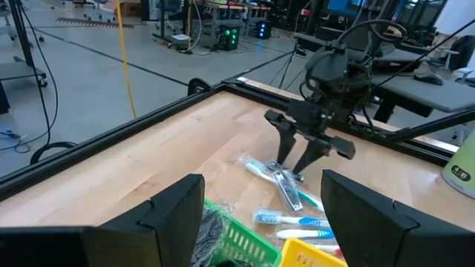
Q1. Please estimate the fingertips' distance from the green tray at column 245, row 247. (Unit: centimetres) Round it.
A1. 19 cm

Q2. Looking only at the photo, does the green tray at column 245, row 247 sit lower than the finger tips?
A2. yes

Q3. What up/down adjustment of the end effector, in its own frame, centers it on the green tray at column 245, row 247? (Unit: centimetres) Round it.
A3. 15 cm down

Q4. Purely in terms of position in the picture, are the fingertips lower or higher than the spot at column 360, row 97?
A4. lower

